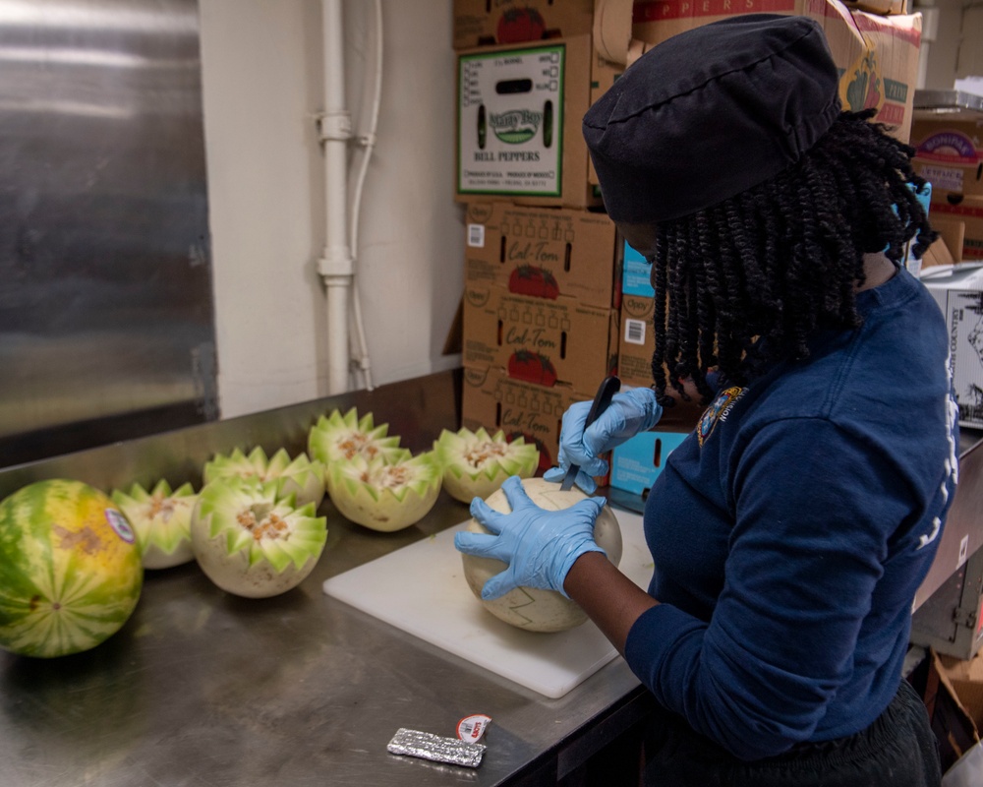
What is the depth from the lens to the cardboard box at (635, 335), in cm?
194.7
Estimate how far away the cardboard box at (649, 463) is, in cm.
197.2
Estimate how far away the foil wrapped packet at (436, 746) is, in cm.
106.3
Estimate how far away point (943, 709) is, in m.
2.189
